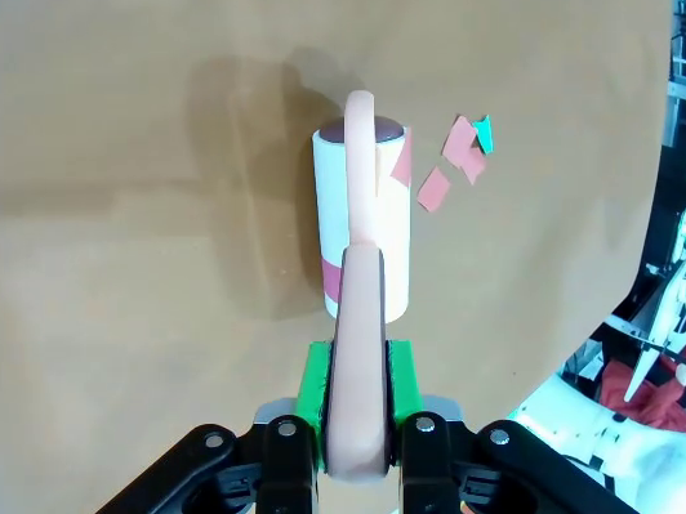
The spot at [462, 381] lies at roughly 42.5cm from the camera.
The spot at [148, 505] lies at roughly 8.0cm from the camera.
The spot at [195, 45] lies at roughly 17.7cm from the camera.
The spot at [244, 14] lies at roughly 18.4cm from the camera.
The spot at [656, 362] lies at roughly 198.6cm from the camera.
